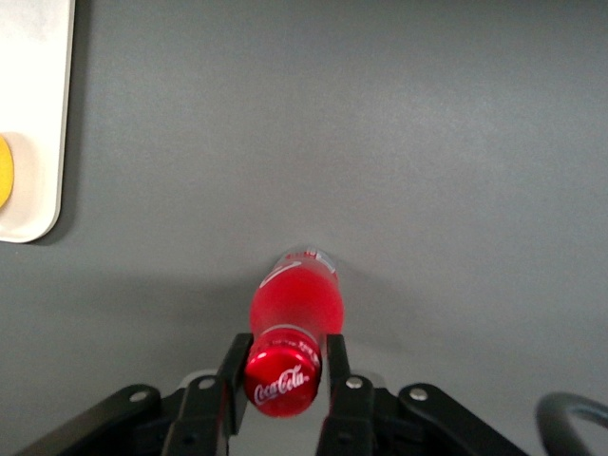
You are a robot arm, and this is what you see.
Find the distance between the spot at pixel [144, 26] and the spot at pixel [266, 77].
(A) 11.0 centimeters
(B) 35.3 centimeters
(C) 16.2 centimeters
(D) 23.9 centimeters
A
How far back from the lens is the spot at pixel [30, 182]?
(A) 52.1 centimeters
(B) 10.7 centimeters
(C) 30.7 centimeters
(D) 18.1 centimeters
C
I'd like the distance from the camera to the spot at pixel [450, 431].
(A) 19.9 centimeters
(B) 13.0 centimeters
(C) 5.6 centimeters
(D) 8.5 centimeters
D
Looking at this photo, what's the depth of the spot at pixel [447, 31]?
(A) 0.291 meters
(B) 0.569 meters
A
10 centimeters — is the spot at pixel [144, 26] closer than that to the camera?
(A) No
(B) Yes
A
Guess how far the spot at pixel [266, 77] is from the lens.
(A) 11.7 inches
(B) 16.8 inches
A
